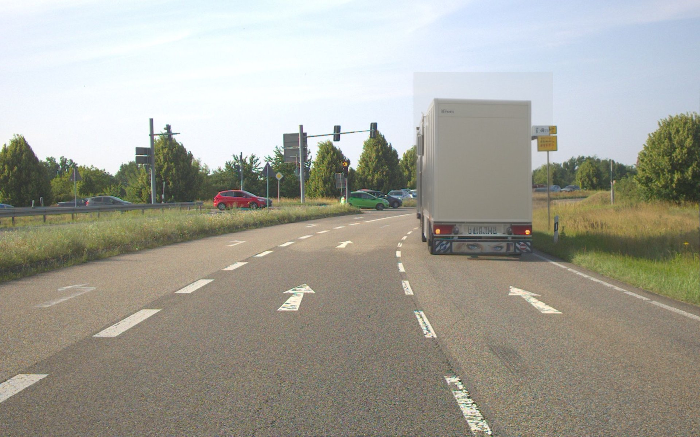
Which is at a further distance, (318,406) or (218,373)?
(218,373)

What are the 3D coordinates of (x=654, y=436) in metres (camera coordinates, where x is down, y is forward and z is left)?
(1.41, 7.99, -1.96)

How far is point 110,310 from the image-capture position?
54.2 feet

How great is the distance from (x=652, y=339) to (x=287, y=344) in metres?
4.00

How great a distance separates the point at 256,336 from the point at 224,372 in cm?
269

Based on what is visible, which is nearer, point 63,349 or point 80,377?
point 80,377

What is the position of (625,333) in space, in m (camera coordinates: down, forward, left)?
(1.34, 14.15, -3.14)

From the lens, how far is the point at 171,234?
127 feet

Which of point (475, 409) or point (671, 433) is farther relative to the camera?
point (475, 409)

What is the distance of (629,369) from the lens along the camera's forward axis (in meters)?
11.1

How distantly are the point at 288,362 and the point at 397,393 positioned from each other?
2.03m

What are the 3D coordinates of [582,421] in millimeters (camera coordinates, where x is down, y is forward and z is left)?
(1412, 8553, -1605)

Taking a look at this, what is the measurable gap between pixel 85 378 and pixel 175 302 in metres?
7.33

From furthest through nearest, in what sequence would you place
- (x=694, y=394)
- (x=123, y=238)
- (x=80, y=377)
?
(x=123, y=238) → (x=80, y=377) → (x=694, y=394)

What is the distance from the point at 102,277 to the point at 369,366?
12607mm

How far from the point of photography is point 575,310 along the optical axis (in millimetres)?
16780

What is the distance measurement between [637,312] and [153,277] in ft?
31.3

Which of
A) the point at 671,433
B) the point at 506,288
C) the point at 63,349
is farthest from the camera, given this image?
the point at 506,288

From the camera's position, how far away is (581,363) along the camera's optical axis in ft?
37.9

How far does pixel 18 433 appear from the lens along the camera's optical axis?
318 inches

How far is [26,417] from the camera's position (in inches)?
337

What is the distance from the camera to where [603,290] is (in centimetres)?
2062

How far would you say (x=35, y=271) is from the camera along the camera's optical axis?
23.5 m
